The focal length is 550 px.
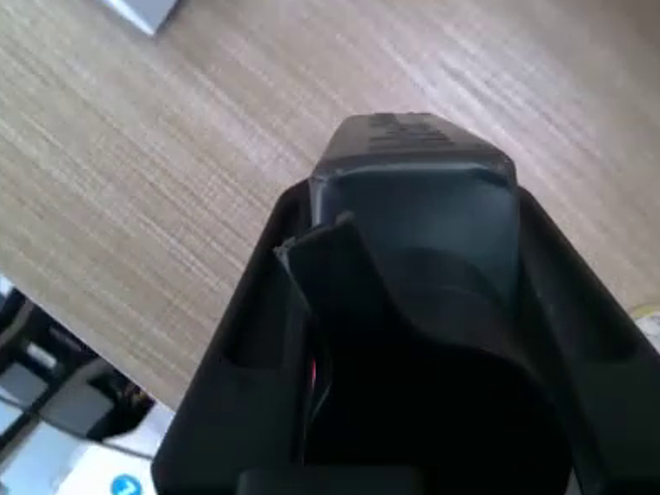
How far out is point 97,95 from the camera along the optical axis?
0.850 ft

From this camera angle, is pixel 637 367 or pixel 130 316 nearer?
pixel 637 367

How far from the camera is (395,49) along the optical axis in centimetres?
25.0

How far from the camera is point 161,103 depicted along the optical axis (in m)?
0.26

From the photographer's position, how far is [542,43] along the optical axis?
0.25 meters

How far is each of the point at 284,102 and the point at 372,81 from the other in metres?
0.04

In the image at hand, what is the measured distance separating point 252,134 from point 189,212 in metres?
0.05

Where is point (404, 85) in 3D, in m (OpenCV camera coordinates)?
(0.035, -0.075, 0.252)

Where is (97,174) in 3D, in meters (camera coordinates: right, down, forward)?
(-0.110, -0.035, 0.264)

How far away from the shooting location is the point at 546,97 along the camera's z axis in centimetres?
24.9

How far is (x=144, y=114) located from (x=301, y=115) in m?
0.07

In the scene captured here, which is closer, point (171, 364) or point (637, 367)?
point (637, 367)

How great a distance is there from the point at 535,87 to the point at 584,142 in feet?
0.12

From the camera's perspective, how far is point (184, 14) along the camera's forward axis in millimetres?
252

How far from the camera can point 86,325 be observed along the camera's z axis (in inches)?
10.80

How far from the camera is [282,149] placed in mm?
258
